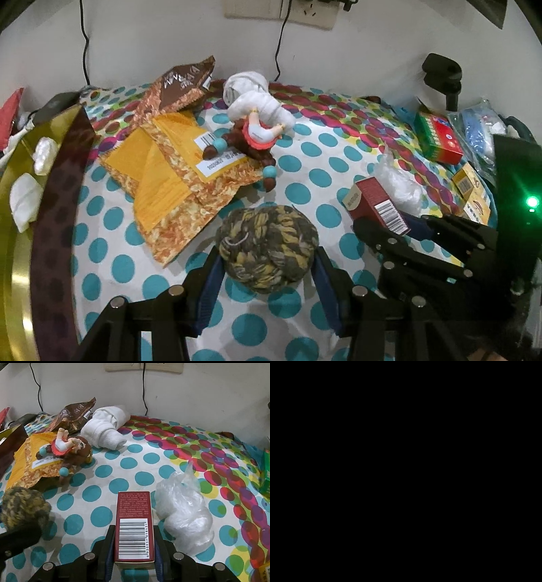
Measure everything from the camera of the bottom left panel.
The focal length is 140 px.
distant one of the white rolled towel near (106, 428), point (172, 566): the white rolled towel near (106, 428)
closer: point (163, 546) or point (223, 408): point (163, 546)
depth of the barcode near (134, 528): 3.8 in
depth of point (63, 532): 4.9 in
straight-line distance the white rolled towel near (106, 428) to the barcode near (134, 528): 6.1 in
